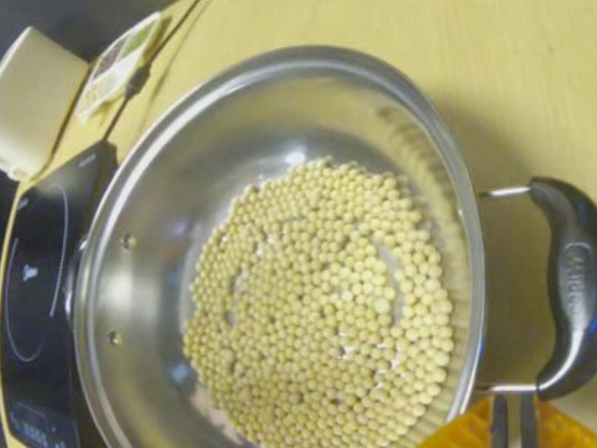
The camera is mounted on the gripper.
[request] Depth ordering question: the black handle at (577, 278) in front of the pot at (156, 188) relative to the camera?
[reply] yep
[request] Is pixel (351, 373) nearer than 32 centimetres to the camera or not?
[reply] yep
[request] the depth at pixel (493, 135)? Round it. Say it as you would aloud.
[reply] twenty-three centimetres
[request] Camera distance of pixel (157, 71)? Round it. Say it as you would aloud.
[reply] fifty-four centimetres
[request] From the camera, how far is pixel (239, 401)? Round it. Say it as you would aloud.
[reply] twenty-seven centimetres
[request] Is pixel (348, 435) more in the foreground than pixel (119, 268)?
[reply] yep
